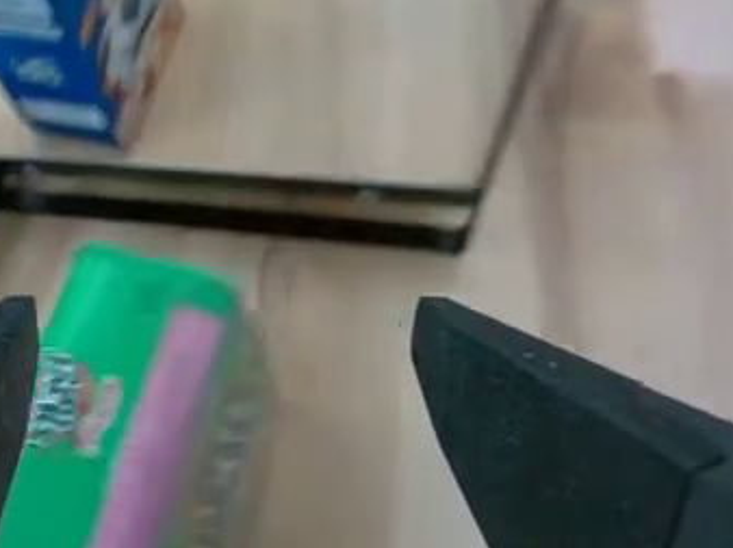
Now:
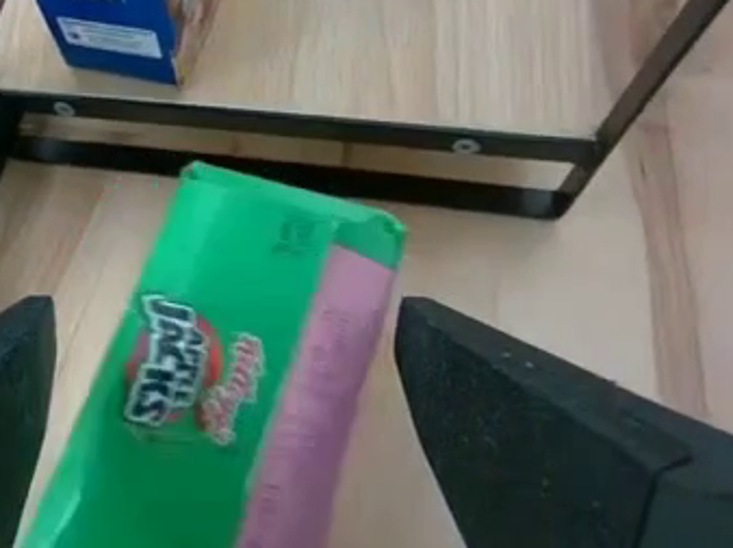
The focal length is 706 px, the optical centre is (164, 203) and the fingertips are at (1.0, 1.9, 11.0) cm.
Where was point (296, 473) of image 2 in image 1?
[141, 478]
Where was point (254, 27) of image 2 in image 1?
[194, 91]
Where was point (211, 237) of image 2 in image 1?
[91, 302]
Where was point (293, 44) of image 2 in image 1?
[226, 106]
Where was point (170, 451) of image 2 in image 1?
[53, 463]
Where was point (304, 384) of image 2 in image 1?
[150, 411]
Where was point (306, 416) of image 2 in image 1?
[150, 436]
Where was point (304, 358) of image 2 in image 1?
[150, 391]
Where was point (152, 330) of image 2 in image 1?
[45, 374]
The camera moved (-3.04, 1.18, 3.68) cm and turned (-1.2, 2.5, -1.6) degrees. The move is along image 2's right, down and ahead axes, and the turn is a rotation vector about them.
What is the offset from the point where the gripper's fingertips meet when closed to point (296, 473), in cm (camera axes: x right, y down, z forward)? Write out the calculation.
Same point in image 1: (141, 478)
Lens distortion: small
With the camera's turn undone = (141, 478) rotated by (1.2, -2.5, 1.6) degrees = (103, 461)
Shift in x = 103 − 296 = -193 px
Pixels from centre = 103 − 164 = -61 px
Depth = (focal length × move right − pixels from centre × move ahead) ÷ shift = (706 × (-3.04) − (-61) × 3.68) ÷ (-193) = (-2146.24 − (-224.48)) ÷ (-193) = -1921.76 ÷ (-193) = 10.0 cm
Right of the camera = (x − centre x) × depth ÷ focal length = (296 − 164) × 10.0 ÷ 706 = 1.9 cm
Down from the camera = (y − centre y) × depth ÷ focal length = (473 − 203) × 10.0 ÷ 706 = 3.8 cm
From the fingertips = (right, down, depth) − fingertips = (1.9, 3.8, 10.0) − (1.0, 1.9, 11.0) = (0.9, 1.9, -1.0) cm
If I closed now, would that point be between the fingertips? maybe
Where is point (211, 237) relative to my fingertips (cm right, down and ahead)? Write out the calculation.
Same point in image 1: (91, 302)
Lens distortion: small
With the camera's turn undone = (91, 302) rotated by (1.2, -2.5, 1.6) degrees = (57, 285)
Shift in x = 57 − 211 = -154 px
Pixels from centre = 57 − 164 = -107 px
Depth = (focal length × move right − pixels from centre × move ahead) ÷ shift = (706 × (-3.04) − (-107) × 3.68) ÷ (-154) = (-2146.24 − (-393.76)) ÷ (-154) = -1752.48 ÷ (-154) = 11.4 cm
Right of the camera = (x − centre x) × depth ÷ focal length = (211 − 164) × 11.4 ÷ 706 = 0.8 cm
Down from the camera = (y − centre y) × depth ÷ focal length = (237 − 203) × 11.4 ÷ 706 = 0.5 cm
From the fingertips = (right, down, depth) − fingertips = (0.8, 0.5, 11.4) − (1.0, 1.9, 11.0) = (-0.2, -1.4, 0.4) cm
If I closed now, would that point be between the fingertips? maybe
